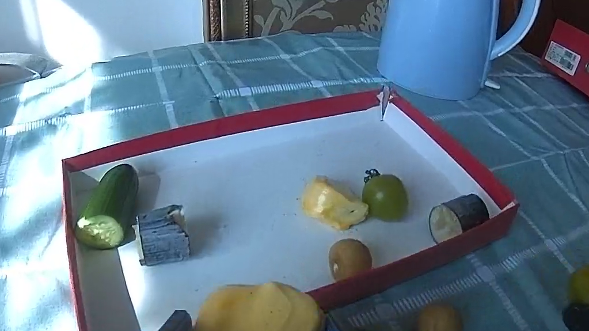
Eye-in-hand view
If a divider were set up midway between the brown fruit @ (x=349, y=257) and the dark block @ (x=163, y=234), which compartment would the brown fruit @ (x=349, y=257) end up in, from the camera's view: left or right? Return JSON. Answer: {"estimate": "right"}
Which way should the camera pan to bring the dark block @ (x=163, y=234) to the centre of the view, left or right? Return JSON. Answer: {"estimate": "left"}
If this photo were printed on thin paper, held up to a light and viewed from the back, on which side would the green tomato @ (x=384, y=196) be: left or right? Return JSON. Answer: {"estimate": "left"}
Which image direction, left or right, takes a centred tool toward the green tomato @ (x=384, y=196)? Return JSON. Answer: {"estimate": "right"}
